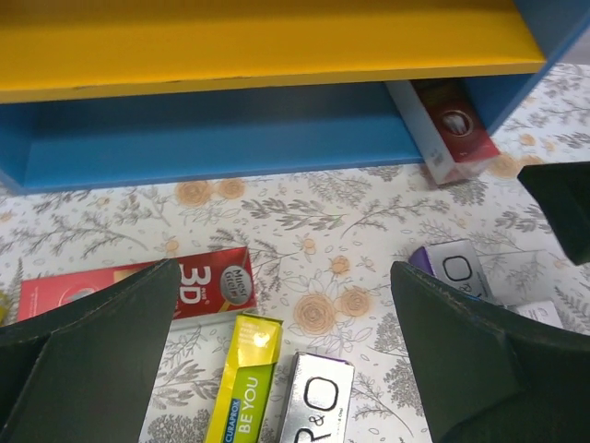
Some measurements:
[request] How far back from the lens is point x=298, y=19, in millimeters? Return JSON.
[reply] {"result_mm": 300}
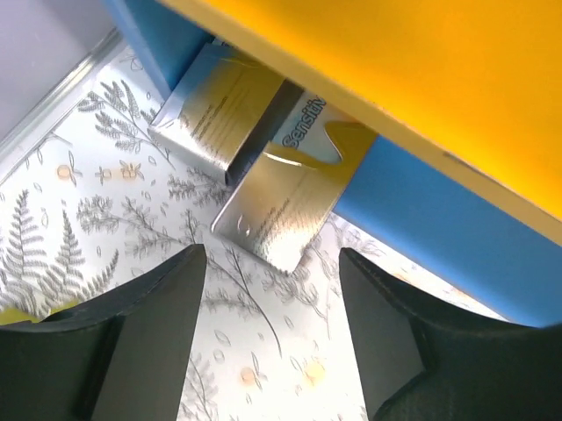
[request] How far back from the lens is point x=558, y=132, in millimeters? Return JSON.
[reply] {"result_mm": 91}
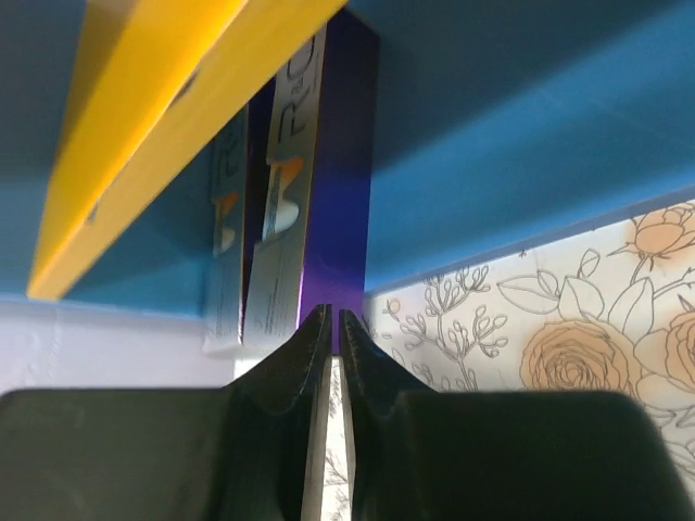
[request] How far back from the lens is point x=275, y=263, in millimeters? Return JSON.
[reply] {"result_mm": 213}
